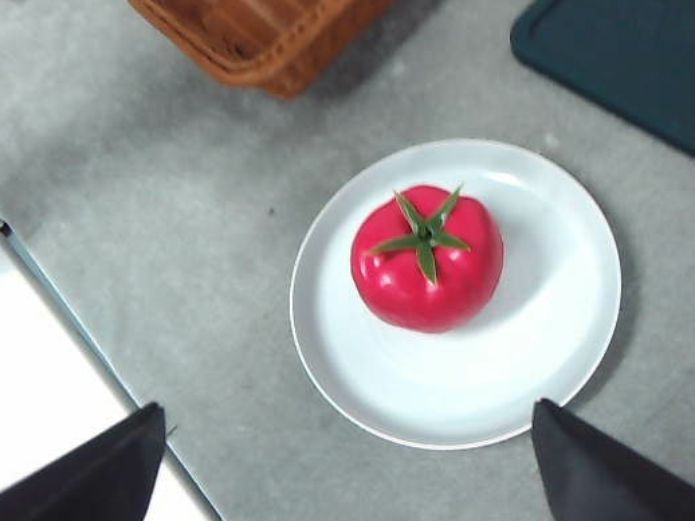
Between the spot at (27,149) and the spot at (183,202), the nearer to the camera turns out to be the spot at (183,202).
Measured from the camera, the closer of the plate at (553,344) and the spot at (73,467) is the spot at (73,467).
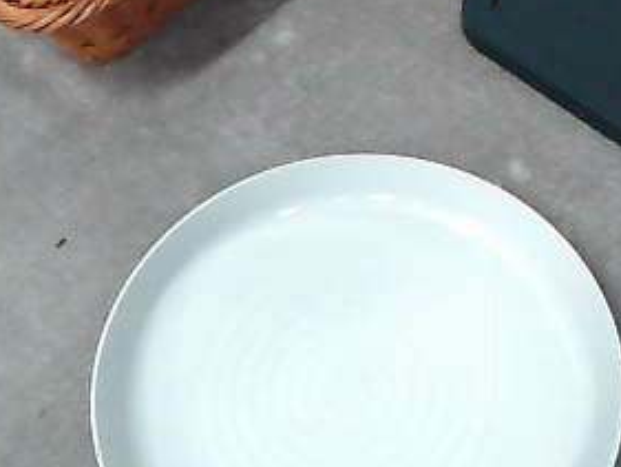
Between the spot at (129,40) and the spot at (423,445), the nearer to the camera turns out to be the spot at (423,445).
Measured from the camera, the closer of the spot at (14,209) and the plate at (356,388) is the plate at (356,388).
